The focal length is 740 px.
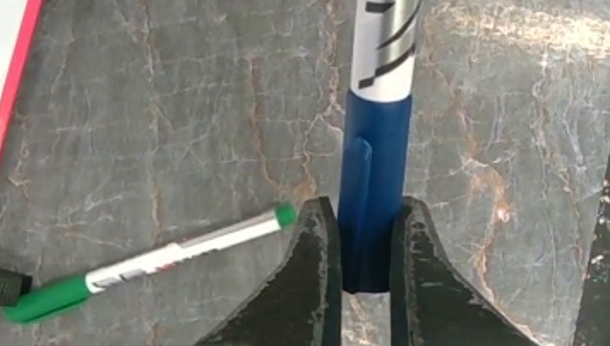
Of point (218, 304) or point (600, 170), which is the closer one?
point (600, 170)

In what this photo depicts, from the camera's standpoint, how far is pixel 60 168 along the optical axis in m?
0.366

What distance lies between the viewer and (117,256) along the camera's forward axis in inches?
14.31

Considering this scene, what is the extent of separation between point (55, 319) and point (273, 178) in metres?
0.122

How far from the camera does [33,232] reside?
0.368 m

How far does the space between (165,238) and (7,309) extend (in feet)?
0.251

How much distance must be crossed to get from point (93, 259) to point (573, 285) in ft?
0.737

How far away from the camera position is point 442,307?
91mm

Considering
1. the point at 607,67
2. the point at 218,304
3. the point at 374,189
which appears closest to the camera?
the point at 374,189

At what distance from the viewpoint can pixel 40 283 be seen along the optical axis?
14.50 inches

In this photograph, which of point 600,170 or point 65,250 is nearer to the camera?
point 600,170

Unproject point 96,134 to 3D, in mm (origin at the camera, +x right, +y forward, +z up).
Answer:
(-98, 364, 19)

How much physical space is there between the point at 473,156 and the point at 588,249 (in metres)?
0.068

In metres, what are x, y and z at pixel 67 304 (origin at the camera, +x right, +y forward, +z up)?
(-0.108, 0.358, -0.059)

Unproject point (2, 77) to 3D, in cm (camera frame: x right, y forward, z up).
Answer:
(-13.3, 34.1, 4.3)

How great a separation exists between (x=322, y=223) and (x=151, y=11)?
0.856 feet

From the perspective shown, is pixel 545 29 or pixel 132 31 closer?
pixel 545 29

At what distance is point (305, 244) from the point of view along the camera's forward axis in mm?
113

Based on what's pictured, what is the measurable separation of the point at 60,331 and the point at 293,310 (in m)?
0.304

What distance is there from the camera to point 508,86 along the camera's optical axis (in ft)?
1.110

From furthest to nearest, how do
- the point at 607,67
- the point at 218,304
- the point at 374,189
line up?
the point at 218,304 > the point at 607,67 > the point at 374,189

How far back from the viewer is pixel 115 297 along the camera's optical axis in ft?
1.193

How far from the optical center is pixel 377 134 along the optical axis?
12.1 centimetres
